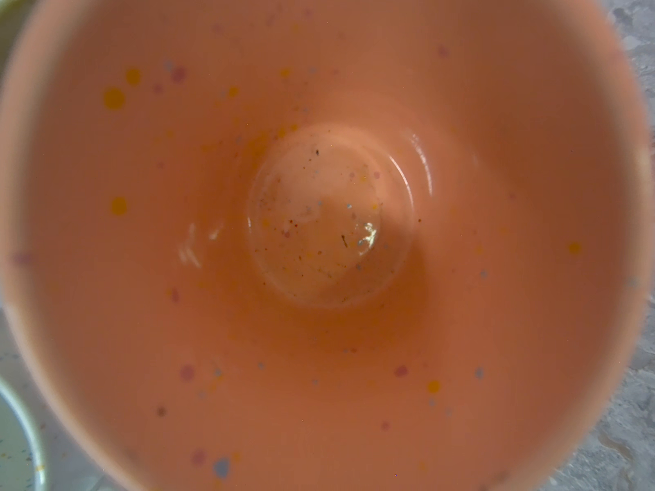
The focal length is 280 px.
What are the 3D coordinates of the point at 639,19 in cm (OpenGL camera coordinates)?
(21.4, 14.5, -17.9)

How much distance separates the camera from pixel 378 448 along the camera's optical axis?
0.215ft

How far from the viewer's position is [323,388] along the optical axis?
85 millimetres

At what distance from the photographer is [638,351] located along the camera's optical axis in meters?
0.190

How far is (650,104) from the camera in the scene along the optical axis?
182 millimetres

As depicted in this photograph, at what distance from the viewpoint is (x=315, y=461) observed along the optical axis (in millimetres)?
64

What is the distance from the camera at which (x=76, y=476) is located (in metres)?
0.108

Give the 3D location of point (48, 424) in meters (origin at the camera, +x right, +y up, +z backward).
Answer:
(-0.096, -0.057, -0.099)

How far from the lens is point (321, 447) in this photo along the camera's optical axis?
2.66 inches

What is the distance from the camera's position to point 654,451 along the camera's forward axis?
0.194 m

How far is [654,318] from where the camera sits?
189 mm

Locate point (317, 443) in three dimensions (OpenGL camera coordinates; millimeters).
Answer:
(-2, -45, -69)

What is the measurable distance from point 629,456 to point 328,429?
0.266 metres
